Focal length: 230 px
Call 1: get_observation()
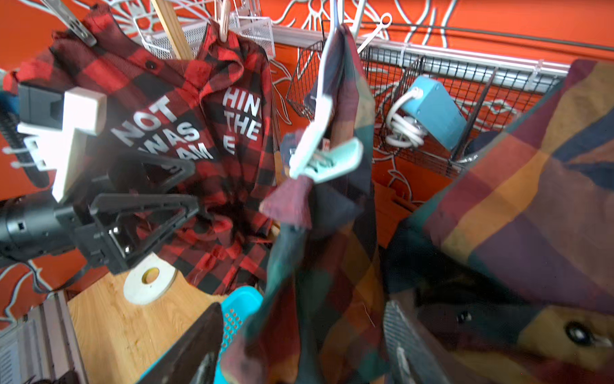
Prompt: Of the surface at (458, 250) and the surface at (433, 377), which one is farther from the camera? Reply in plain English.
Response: The surface at (458, 250) is further away.

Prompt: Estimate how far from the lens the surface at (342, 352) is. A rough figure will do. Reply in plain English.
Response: Roughly 28 cm from the viewpoint.

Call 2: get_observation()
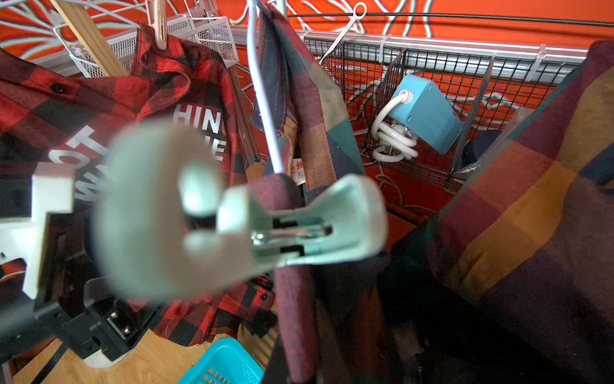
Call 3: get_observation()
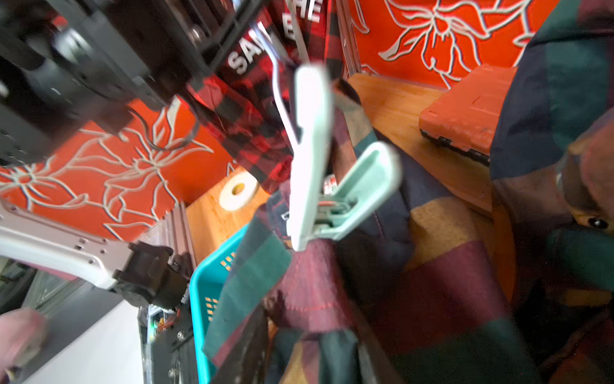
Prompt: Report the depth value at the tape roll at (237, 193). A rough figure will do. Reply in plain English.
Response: I'd estimate 64 cm.

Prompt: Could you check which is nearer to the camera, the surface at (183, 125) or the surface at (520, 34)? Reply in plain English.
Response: The surface at (520, 34), by the look of it.

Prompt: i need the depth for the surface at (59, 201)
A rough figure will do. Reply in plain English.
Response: Maybe 58 cm.

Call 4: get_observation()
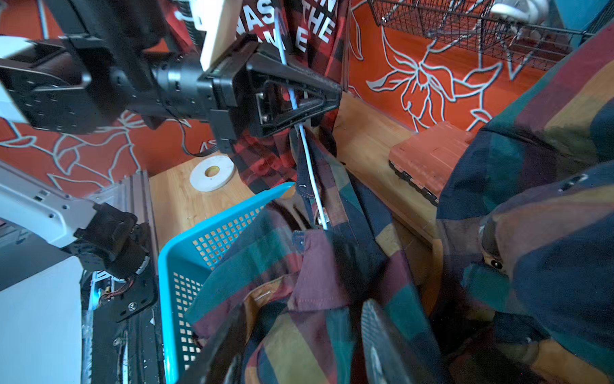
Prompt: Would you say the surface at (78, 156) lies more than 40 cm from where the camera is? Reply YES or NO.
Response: YES.

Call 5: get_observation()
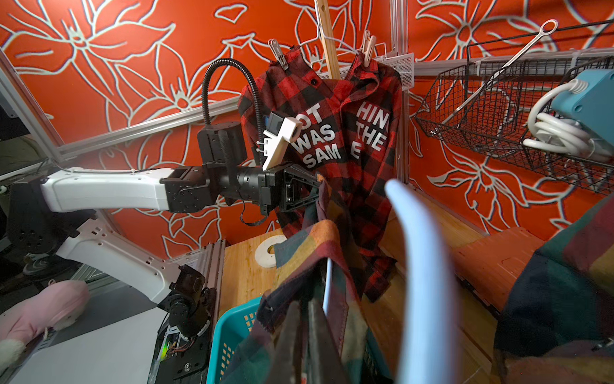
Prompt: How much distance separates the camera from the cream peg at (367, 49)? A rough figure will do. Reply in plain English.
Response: Around 48 cm.

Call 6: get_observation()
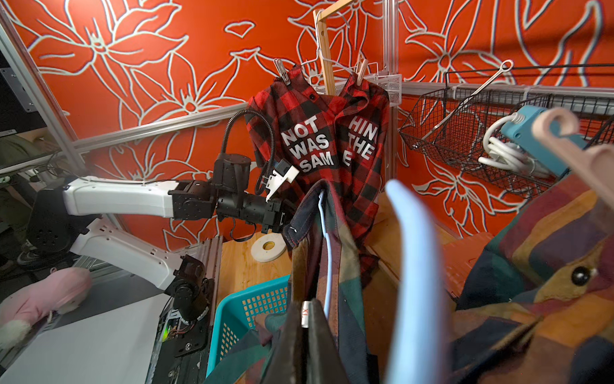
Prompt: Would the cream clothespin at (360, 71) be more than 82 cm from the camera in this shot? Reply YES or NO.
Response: NO.

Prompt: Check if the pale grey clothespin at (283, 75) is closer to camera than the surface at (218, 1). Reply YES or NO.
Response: YES.

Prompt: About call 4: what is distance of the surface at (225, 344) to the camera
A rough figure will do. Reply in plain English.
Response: It's 7 cm away.

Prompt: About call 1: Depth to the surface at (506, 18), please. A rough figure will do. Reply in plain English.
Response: Around 32 cm.

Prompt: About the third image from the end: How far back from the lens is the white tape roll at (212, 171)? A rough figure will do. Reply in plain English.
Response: 64 cm from the camera.

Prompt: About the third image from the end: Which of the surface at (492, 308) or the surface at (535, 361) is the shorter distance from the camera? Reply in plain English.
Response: That's the surface at (535, 361).

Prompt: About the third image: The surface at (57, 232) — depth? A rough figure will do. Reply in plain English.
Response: Roughly 34 cm.

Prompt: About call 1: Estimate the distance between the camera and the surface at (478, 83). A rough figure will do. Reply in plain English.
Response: Roughly 37 cm from the viewpoint.

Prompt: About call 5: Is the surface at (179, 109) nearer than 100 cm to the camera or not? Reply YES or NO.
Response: YES.

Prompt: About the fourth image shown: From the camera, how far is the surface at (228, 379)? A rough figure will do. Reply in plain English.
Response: The camera is 7 cm from the surface at (228, 379).

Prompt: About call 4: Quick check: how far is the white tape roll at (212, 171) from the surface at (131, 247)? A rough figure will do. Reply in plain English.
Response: ~26 cm

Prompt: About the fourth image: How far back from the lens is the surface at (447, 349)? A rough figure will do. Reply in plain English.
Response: 32 cm from the camera.

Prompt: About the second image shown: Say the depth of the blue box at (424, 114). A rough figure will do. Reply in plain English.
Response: Depth: 27 cm.

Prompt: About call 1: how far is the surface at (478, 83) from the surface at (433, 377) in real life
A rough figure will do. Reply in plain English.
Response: Just about 45 cm.

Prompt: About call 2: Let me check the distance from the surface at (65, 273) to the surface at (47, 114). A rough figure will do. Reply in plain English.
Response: Close to 17 cm.

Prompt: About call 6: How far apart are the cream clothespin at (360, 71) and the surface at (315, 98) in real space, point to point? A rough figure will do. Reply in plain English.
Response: Estimated: 13 cm.

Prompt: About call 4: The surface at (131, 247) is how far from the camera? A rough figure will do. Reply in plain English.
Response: Approximately 45 cm.

